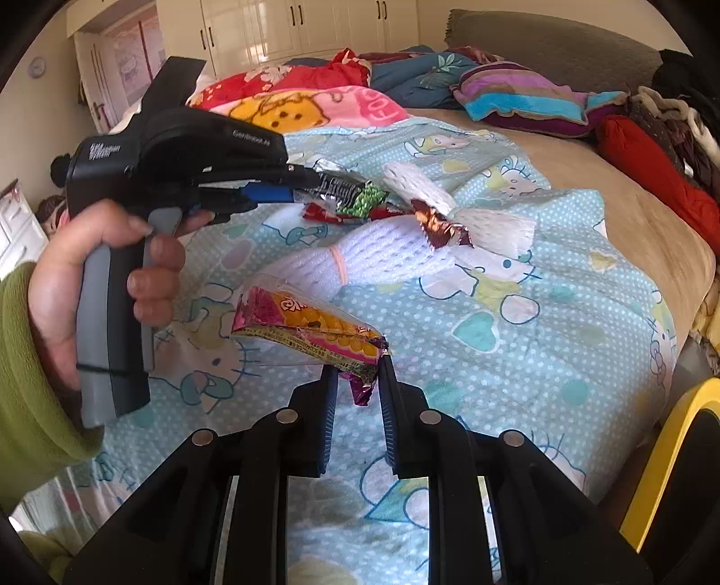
the point at column 493, row 140 vs the point at column 230, row 236 farther - The point at column 493, row 140.
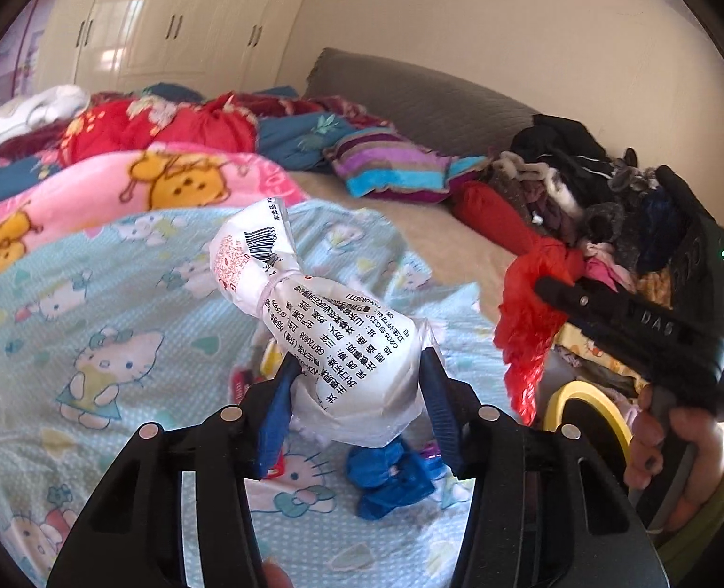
the point at column 303, row 407 vs the point at column 428, row 81 farther - The point at column 428, row 81.
